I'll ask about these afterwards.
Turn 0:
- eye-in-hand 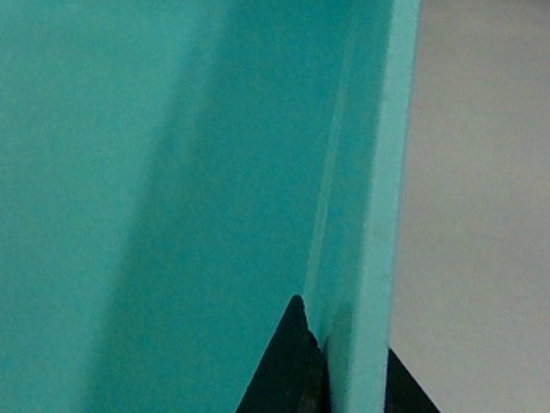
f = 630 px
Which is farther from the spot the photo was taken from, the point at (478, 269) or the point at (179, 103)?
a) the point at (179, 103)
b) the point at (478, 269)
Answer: b
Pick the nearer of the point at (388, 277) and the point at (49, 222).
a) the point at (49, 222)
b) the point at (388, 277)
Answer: b
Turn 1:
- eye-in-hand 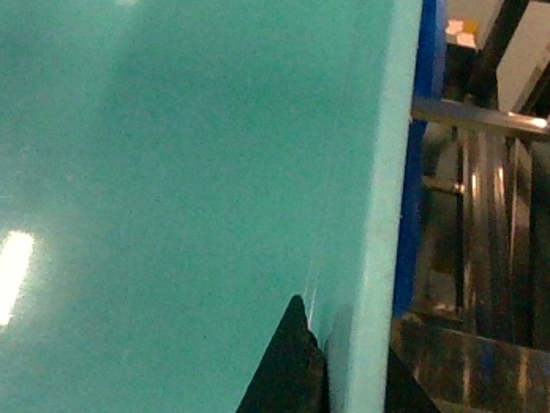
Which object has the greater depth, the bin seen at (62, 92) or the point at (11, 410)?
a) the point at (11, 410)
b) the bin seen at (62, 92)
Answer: b
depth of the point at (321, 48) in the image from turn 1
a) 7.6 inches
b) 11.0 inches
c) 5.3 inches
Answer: a
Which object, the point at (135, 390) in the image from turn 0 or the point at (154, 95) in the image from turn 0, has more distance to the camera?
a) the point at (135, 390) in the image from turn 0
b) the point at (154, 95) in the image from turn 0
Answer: b
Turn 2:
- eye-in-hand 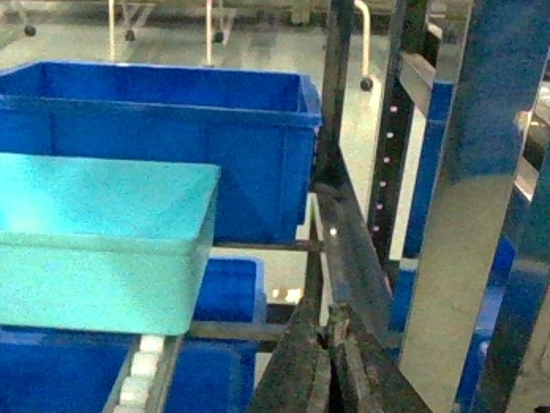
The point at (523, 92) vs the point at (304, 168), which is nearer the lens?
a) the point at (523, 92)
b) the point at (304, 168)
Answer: a
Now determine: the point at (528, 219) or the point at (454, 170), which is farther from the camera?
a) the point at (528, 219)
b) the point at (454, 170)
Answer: a
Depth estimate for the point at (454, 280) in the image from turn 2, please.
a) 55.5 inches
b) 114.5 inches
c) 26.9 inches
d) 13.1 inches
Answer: d
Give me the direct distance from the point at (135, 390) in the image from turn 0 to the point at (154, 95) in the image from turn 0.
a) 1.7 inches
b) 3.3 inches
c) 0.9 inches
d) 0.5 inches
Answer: b
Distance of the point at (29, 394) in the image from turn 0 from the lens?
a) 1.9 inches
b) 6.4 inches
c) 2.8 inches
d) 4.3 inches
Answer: b
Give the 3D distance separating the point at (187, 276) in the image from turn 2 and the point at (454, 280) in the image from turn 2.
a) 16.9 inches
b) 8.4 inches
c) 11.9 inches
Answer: c
